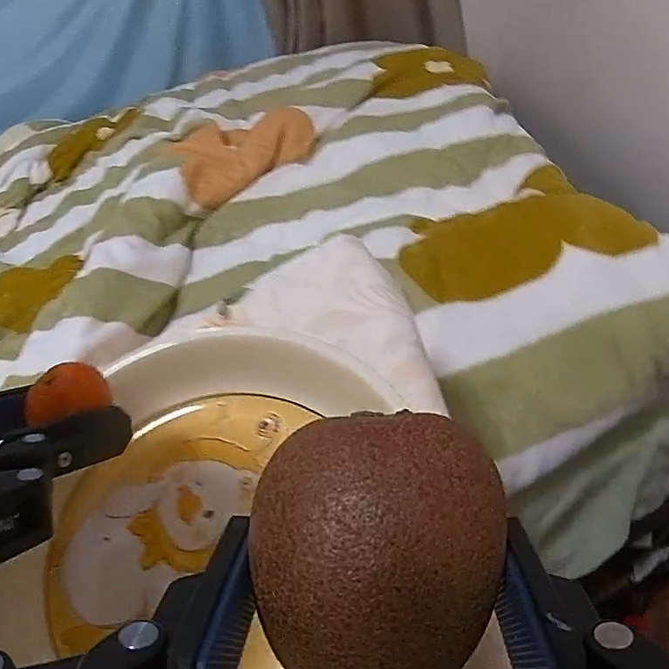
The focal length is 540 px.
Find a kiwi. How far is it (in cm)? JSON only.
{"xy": [377, 527], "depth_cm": 9.1}
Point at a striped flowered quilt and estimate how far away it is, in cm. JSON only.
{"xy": [557, 313], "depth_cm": 39.1}
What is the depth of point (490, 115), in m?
0.682
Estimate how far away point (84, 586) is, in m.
0.204
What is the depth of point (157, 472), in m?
0.233
